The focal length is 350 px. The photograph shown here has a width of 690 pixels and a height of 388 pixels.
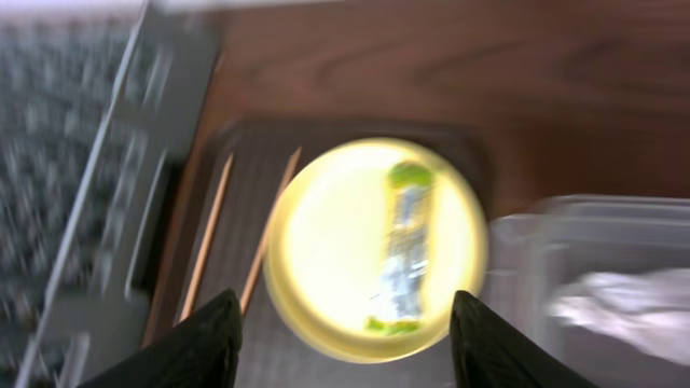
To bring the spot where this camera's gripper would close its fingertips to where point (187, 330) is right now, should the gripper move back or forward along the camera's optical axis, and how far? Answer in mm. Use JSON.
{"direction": "back", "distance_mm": 20}

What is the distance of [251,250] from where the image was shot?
0.352 metres

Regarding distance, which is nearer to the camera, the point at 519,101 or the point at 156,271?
the point at 519,101

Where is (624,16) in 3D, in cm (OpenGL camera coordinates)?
(25.1, 15.6, -30.8)

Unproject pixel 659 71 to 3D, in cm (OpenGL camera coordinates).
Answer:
(26.4, 10.1, -28.9)

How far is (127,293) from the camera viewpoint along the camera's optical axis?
34.6cm

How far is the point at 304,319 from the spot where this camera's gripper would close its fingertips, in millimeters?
235

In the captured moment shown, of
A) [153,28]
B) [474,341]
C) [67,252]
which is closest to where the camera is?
[474,341]

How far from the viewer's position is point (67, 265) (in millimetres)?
294

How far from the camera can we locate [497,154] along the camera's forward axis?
30.8cm

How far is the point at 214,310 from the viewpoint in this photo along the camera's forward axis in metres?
0.087

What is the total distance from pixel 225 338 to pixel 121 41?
0.410 m

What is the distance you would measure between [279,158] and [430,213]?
0.547 feet

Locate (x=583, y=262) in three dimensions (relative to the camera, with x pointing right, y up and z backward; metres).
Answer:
(0.182, -0.052, -0.260)

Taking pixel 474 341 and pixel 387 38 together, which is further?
pixel 387 38

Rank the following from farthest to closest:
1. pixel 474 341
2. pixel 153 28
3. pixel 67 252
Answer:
pixel 153 28 > pixel 67 252 > pixel 474 341

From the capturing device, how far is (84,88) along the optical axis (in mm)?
421

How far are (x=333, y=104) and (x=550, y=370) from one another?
13.31 inches

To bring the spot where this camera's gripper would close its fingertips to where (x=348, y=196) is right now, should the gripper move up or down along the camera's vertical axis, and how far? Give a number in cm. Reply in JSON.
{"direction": "up", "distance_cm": 3.1}

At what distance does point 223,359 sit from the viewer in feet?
0.301

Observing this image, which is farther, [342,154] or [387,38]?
[387,38]

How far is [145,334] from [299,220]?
204 mm

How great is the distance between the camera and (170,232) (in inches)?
15.06

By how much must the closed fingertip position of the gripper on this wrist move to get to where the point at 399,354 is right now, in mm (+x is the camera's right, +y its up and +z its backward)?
(46, -93, -181)

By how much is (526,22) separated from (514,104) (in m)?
0.086

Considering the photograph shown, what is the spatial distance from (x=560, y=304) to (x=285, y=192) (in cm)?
24.3

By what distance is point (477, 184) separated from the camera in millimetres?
302
